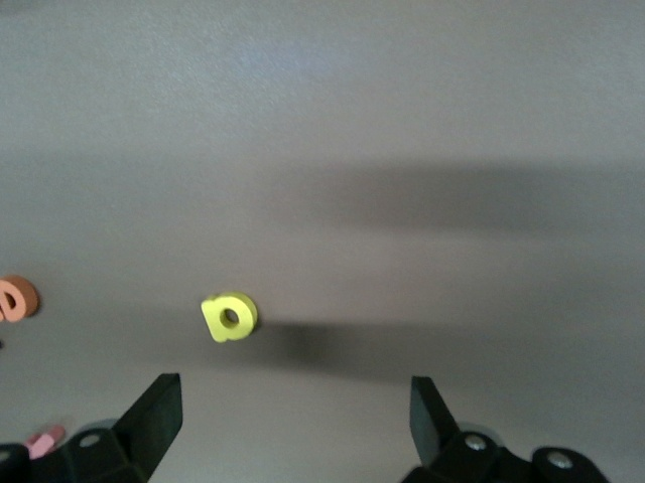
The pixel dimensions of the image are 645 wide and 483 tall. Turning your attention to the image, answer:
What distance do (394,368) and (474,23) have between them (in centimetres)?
16.7

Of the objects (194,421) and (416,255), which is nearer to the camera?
(416,255)

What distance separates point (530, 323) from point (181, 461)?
221 mm

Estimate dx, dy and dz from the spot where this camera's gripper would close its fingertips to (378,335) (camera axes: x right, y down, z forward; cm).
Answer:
(3.9, -1.1, 4.0)

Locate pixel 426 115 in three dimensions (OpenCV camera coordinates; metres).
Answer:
(0.045, -0.056, 0.172)

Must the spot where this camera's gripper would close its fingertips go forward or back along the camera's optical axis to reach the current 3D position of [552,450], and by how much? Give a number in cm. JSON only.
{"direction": "back", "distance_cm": 6.6}

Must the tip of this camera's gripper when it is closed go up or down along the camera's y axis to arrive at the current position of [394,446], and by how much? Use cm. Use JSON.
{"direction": "down", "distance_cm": 5.7}

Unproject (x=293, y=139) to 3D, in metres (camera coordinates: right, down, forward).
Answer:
(-0.014, -0.048, 0.180)

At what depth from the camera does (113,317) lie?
0.714 feet

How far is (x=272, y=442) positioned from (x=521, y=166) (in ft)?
0.66

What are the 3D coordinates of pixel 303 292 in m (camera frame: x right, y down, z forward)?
(-0.011, 0.025, 0.201)

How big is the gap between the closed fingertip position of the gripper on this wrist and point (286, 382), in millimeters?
58

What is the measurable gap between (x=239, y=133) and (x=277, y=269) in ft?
0.23

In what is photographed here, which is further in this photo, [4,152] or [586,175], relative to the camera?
[4,152]

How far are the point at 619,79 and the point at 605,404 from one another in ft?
0.52

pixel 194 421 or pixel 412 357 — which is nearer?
pixel 412 357

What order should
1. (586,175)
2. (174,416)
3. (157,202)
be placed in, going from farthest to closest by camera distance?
(157,202), (586,175), (174,416)

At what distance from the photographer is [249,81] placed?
0.17 metres

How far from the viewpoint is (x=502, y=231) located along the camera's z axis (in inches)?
7.18

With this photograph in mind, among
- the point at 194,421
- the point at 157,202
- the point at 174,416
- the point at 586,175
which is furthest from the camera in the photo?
the point at 194,421

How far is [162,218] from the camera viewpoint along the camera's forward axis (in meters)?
0.20

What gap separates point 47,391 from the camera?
0.24 meters

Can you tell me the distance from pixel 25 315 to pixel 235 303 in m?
0.12

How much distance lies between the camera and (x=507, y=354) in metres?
0.20

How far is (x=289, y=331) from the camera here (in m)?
0.21

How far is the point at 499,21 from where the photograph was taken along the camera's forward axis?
159 mm

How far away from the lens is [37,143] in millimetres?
193
